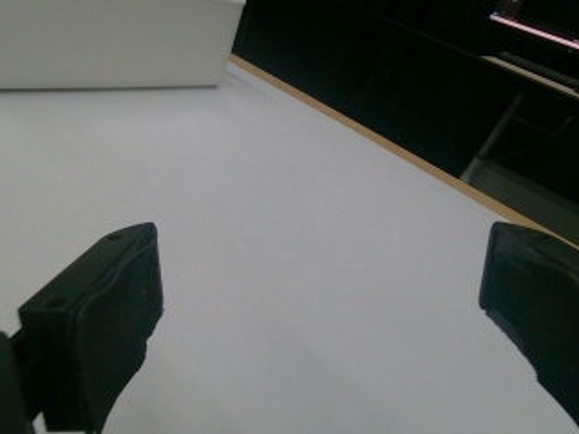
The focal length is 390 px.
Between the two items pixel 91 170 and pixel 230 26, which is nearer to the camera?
pixel 91 170

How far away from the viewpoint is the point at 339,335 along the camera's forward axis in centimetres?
20.7

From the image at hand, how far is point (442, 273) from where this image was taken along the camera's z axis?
0.937 ft

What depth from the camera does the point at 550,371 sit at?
7.7 cm

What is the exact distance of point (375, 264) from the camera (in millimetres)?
269

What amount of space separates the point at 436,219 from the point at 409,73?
5.017 ft

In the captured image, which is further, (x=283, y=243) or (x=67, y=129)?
(x=67, y=129)

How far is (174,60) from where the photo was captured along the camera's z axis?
38.6 centimetres

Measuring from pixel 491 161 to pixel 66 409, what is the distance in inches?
72.64

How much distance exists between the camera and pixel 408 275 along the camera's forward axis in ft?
0.889

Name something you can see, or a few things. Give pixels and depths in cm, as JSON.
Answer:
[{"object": "bin", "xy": [73, 42], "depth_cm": 30.7}]

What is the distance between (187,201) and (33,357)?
202mm

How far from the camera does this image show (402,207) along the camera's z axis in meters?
0.355

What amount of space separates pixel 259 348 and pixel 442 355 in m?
0.106

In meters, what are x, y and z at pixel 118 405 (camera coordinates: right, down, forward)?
(-0.063, 0.070, 0.144)

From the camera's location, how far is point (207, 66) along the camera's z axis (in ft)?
1.377

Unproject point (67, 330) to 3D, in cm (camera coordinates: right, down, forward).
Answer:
(-3.5, 1.8, 6.1)

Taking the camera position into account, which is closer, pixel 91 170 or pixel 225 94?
pixel 91 170
